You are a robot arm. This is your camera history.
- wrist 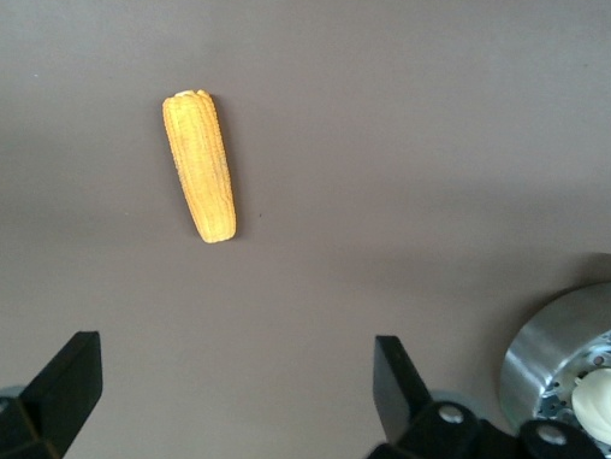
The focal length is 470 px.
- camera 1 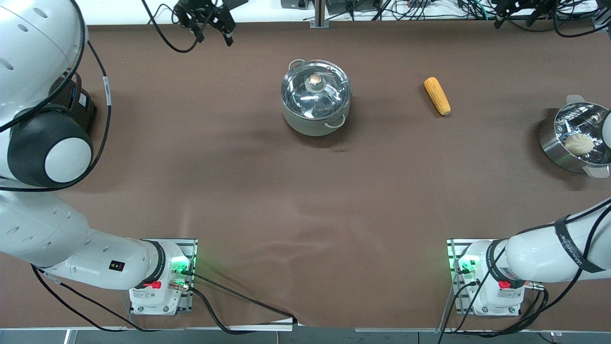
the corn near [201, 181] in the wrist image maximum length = 6.0 inches
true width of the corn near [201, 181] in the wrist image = 2.0 inches
